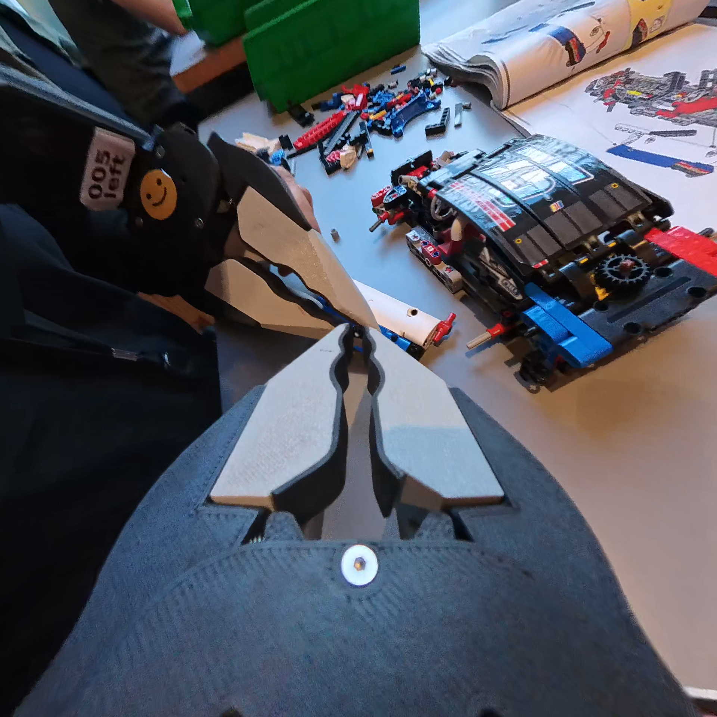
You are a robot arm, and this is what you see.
depth reading for the green bin at (329,42) (millimetres) = 475
nearer to lens (the point at (243,419) / the point at (405,228)) = point at (243,419)
depth to the point at (196,515) (millimetres) = 60
the point at (645,360) camera depth (millimetres) = 170
distance camera to the point at (24,619) (millimetres) = 143
